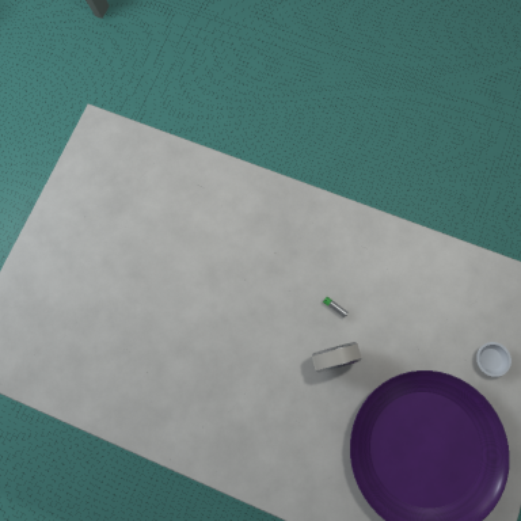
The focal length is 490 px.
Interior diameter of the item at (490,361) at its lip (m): 0.053 m
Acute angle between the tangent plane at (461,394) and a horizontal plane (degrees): 33°
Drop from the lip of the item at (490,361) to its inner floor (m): 0.013 m
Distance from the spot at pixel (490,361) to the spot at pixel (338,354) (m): 0.295 m
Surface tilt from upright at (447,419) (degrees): 90°
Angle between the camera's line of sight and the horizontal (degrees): 77°
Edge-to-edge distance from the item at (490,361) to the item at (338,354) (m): 0.211 m
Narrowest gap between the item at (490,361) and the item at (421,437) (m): 0.037 m
